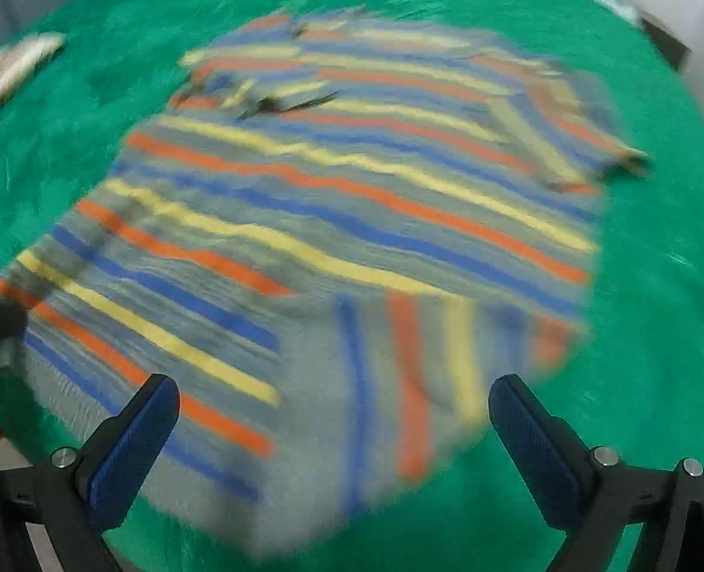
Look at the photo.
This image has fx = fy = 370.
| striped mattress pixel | Striped mattress not visible. |
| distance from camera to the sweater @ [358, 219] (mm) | 214 |
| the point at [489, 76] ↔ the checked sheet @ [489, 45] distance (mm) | Not found. |
